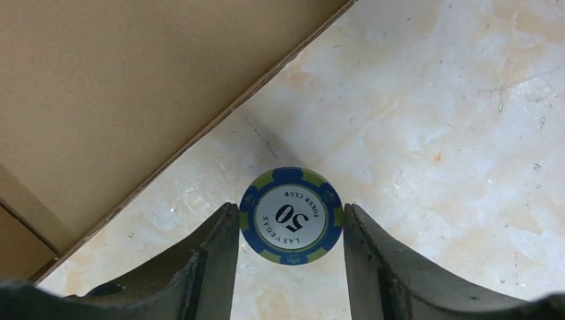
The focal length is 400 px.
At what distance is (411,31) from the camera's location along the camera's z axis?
0.149m

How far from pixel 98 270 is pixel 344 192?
0.125 metres

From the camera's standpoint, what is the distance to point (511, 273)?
171mm

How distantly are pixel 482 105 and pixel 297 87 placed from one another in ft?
0.238

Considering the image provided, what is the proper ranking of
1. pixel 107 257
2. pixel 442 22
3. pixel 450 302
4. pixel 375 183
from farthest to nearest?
pixel 107 257
pixel 375 183
pixel 442 22
pixel 450 302

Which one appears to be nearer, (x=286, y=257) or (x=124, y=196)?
(x=286, y=257)

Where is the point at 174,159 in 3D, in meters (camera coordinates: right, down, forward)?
(-0.046, 0.000, 0.170)

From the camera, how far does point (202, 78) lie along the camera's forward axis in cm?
16.0

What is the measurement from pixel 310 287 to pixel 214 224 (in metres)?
0.082

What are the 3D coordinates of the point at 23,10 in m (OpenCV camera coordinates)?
(-0.104, -0.060, 0.161)

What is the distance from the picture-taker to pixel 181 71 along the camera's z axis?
160 mm

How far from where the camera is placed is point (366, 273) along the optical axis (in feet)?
0.325

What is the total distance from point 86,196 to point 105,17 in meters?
0.078

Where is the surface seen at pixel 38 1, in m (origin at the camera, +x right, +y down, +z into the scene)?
(-0.097, -0.063, 0.159)

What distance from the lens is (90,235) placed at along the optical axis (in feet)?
0.592

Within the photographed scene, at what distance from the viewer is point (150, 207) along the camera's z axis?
181 mm

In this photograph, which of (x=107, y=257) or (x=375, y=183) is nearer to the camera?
(x=375, y=183)

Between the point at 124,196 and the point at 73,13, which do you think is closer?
the point at 73,13

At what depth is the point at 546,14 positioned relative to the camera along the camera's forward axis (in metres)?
0.142

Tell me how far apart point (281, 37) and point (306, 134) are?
0.129 feet

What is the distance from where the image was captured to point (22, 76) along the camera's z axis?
0.168m

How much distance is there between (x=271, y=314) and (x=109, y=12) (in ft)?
0.492

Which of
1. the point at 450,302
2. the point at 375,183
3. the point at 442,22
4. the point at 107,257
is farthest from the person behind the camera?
the point at 107,257
